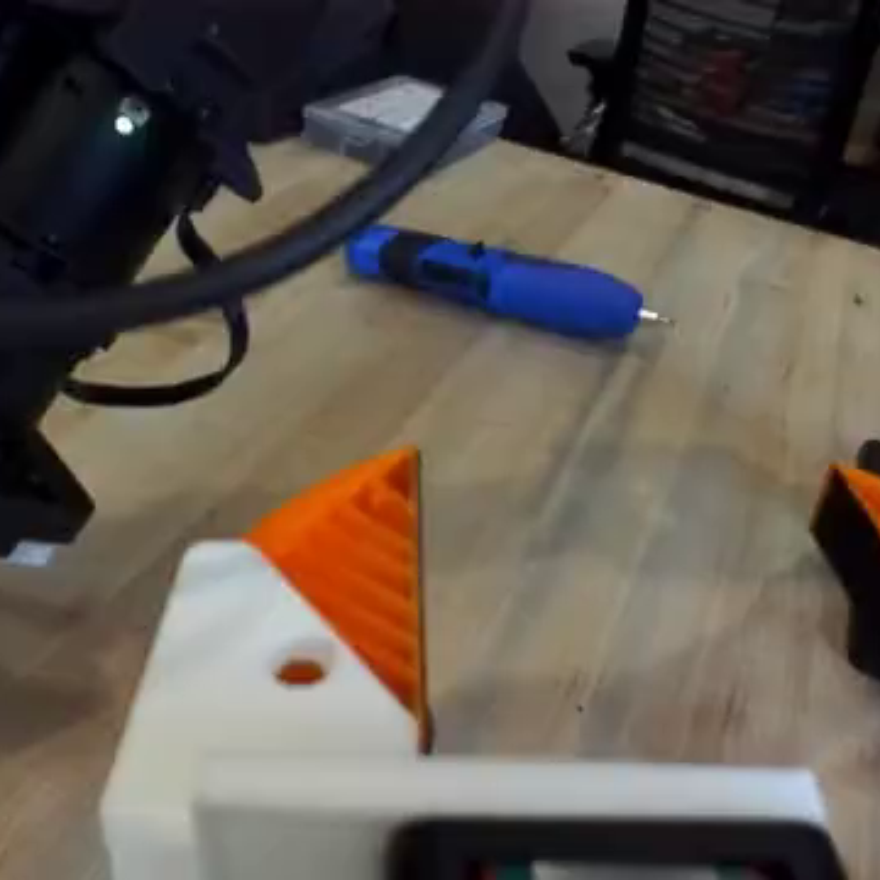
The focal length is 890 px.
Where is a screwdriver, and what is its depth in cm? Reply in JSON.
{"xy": [492, 275], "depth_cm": 59.9}
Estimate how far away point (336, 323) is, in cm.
58.1
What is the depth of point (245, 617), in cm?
12.7
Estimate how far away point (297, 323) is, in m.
0.574
